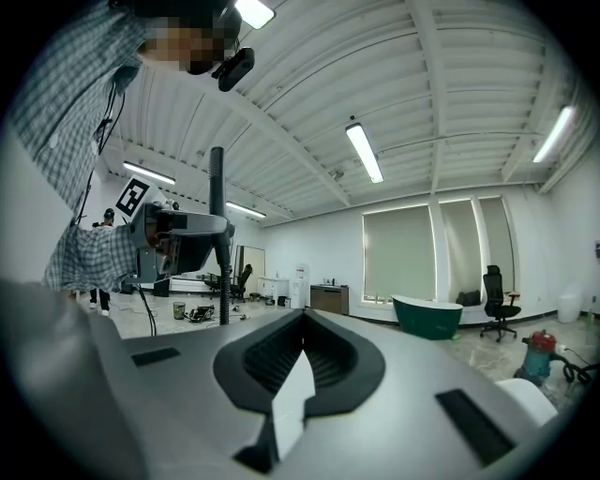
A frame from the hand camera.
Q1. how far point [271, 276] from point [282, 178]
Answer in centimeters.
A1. 346.1 centimeters.

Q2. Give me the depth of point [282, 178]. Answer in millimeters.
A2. 2896 millimeters.

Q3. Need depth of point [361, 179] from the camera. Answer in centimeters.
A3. 273.5 centimeters.

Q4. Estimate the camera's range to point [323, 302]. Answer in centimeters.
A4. 306.7 centimeters.

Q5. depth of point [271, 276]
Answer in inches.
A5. 195.6 inches.

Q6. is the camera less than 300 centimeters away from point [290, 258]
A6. Nope.

